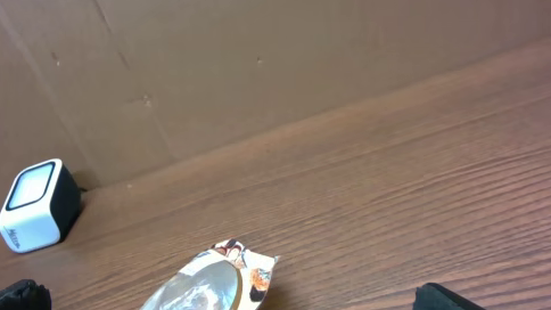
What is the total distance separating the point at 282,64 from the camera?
22.85 inches

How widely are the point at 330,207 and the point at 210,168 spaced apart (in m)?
0.24

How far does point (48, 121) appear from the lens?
0.58 m

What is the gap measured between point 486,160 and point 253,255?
0.26m

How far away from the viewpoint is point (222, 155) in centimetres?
59.4

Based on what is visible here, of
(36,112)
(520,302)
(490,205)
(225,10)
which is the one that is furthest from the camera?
(36,112)

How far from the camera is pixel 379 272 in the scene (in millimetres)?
306

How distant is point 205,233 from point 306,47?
32.1cm

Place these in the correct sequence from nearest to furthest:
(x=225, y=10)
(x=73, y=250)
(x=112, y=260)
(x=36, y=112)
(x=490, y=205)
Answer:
(x=490, y=205), (x=112, y=260), (x=73, y=250), (x=225, y=10), (x=36, y=112)

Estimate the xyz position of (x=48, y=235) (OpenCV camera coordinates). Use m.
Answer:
(-0.328, 0.116, 0.498)

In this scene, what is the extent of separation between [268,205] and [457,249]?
0.20 meters

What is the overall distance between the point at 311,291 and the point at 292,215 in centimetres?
10.8

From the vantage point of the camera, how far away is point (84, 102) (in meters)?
0.58

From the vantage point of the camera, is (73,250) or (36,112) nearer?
(73,250)

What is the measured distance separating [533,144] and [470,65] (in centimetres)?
24.6

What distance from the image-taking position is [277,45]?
0.57 m

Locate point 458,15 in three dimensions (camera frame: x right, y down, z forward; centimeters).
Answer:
(26.6, -20.4, 57.3)

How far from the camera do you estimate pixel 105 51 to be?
545mm

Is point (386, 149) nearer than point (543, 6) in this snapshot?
Yes

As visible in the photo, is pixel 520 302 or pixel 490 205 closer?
pixel 520 302

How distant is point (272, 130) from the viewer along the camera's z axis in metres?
0.62

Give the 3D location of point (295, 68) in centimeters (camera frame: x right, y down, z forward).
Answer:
(3.0, -13.3, 58.5)

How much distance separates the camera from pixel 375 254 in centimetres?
32.4
